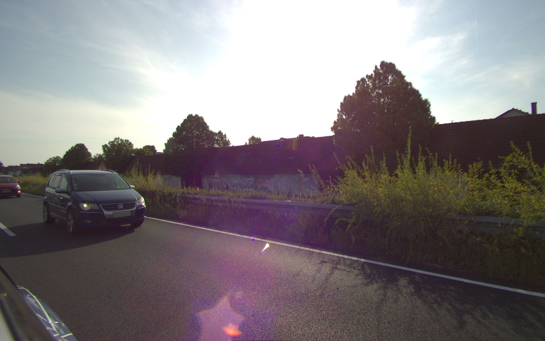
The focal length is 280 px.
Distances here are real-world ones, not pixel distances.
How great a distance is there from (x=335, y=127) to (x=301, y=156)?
7.11m

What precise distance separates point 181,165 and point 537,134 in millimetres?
38369

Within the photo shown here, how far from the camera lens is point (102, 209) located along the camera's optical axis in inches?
343

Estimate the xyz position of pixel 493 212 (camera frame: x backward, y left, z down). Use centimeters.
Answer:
(-500, -398, 74)

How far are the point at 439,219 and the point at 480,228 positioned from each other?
0.61 meters

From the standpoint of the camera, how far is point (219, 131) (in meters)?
48.5

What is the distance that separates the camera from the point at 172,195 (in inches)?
456

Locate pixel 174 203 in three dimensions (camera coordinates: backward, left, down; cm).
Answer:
(-1123, 373, 130)

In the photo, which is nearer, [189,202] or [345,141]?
[189,202]

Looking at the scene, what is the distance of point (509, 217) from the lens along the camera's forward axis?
472 centimetres

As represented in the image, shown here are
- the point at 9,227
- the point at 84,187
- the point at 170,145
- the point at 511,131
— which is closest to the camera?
the point at 9,227

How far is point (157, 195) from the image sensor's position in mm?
12198

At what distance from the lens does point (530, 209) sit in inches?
179

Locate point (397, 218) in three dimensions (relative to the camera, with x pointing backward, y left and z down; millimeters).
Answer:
(-5789, -2641, 974)

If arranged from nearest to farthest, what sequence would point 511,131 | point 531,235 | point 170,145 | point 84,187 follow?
point 531,235, point 84,187, point 511,131, point 170,145

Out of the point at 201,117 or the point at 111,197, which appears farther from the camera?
the point at 201,117

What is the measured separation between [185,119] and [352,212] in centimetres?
4144

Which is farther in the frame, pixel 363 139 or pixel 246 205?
pixel 363 139

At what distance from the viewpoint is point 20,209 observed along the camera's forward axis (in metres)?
13.2

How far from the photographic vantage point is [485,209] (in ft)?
16.5

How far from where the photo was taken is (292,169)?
31487mm

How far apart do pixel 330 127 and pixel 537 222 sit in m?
23.0

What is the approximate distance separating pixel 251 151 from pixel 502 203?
3454 centimetres
